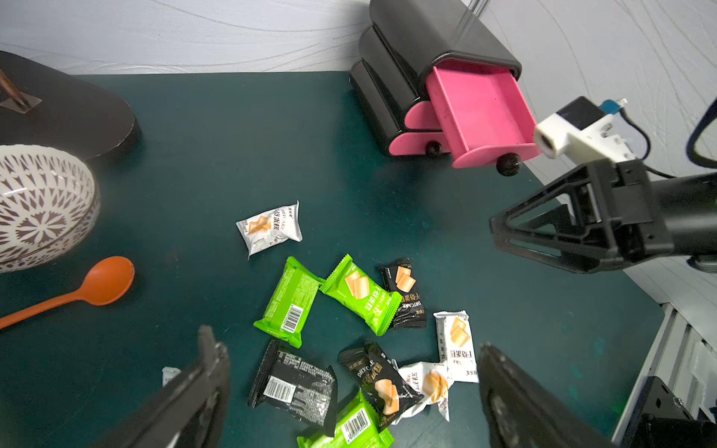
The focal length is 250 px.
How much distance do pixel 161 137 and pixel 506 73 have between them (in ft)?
1.687

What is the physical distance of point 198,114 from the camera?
37.7 centimetres

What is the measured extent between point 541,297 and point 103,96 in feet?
2.217

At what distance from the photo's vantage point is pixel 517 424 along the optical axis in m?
0.077

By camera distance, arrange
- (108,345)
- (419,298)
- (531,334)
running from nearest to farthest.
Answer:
(108,345) < (419,298) < (531,334)

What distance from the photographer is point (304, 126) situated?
43.3 centimetres

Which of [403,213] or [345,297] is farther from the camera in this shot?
[403,213]

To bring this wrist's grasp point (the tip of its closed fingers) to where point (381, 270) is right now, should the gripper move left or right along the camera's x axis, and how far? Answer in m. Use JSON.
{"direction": "right", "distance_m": 0.036}

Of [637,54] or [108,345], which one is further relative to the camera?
[637,54]

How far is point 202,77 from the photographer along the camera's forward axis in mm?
418

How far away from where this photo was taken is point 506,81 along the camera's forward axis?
398mm

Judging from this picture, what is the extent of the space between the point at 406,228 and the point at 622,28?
0.537 m

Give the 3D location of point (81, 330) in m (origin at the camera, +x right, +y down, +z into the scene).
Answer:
(-0.239, 0.093, 0.220)

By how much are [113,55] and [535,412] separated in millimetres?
535

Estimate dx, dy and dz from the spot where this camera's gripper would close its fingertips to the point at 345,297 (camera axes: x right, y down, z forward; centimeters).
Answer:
(-1.1, 3.7, 19.6)

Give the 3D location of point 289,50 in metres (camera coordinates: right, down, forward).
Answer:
(-0.126, -0.300, 0.486)

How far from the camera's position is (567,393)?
1.088ft

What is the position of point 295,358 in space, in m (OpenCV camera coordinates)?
(-0.057, 0.129, 0.244)

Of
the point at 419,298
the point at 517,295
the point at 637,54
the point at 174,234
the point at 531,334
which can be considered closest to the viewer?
the point at 174,234

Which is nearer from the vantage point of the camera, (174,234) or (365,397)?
(365,397)

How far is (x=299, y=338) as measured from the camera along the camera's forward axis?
0.857 ft

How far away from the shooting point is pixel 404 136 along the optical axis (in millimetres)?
420

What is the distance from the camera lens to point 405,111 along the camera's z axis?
1.253ft

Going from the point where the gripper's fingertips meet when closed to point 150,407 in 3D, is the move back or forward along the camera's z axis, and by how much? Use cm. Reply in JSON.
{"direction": "back", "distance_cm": 3.5}

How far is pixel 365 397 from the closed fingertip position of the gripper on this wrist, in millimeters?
207

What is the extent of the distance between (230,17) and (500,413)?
0.524 metres

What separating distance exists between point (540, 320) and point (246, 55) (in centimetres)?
63.1
